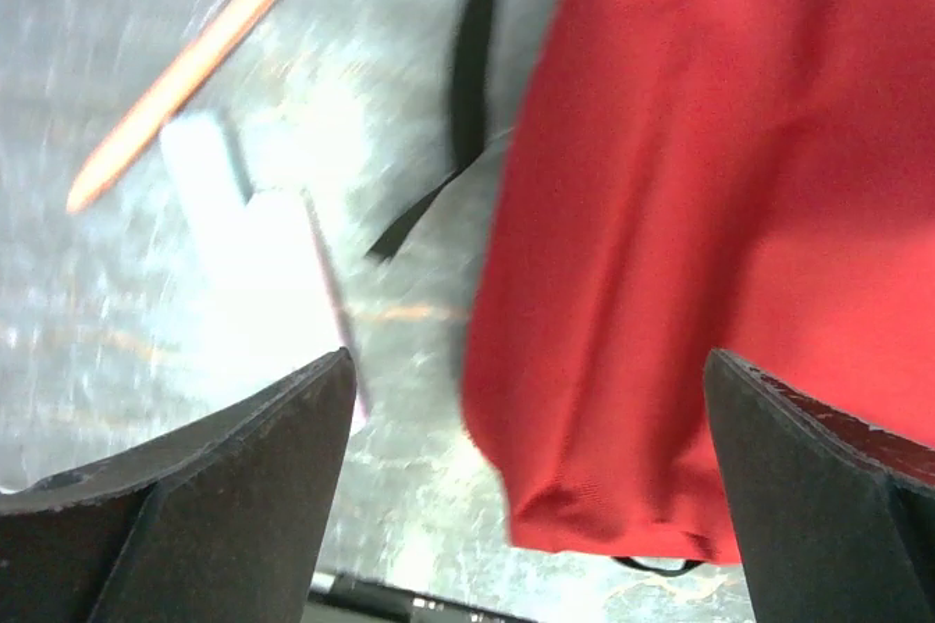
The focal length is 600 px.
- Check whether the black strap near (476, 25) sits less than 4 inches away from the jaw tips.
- no
